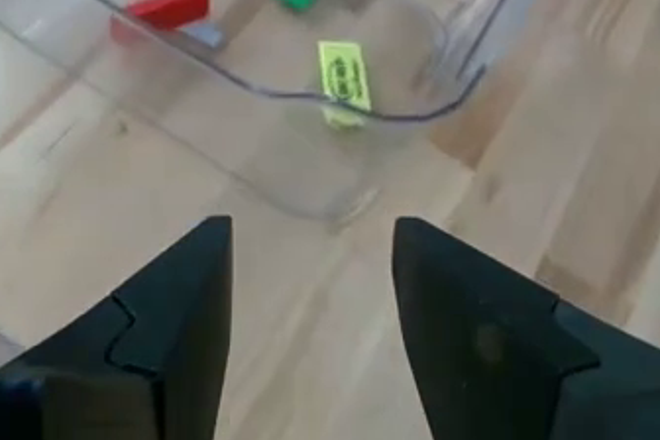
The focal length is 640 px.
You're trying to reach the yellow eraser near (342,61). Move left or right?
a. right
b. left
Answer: a.
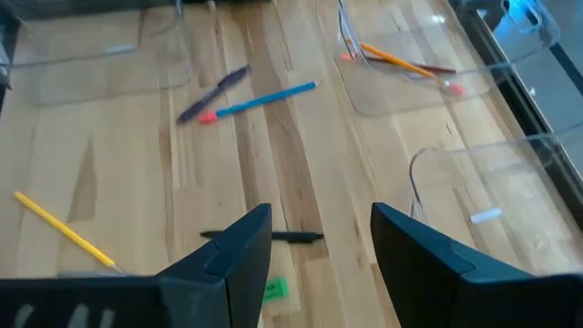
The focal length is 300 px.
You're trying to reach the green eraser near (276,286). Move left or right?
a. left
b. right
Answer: a.
